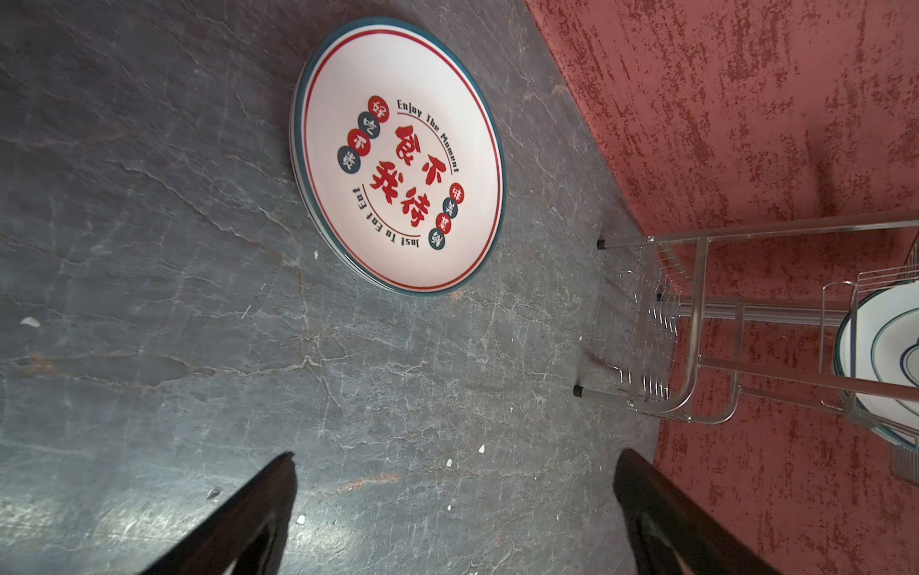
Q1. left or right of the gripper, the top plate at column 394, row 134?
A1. left

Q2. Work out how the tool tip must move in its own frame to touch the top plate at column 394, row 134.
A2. Left by 5.1 cm, up by 7.1 cm, forward by 22.9 cm.

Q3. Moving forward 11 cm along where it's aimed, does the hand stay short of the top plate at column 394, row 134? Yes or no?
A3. Yes.

